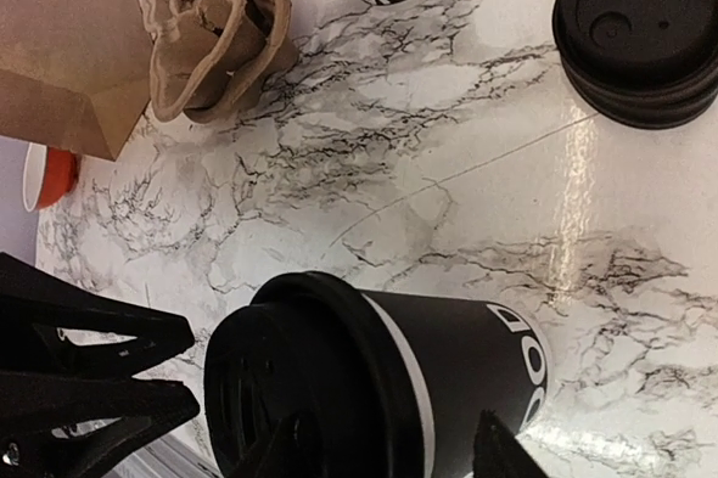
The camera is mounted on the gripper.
<question>How far forward must the end effector still travel before its fingertips draw level with the lid seen at (645, 23)?</question>
<answer>~94 millimeters</answer>
<question>The lid seen at (645, 23) is to the right of the end effector, true? Reply YES or NO.</question>
<answer>YES</answer>
<question>how far up or down should you move the gripper, in its own frame, to line up on the lid seen at (645, 23)?</question>
<answer>up: 103 millimeters</answer>
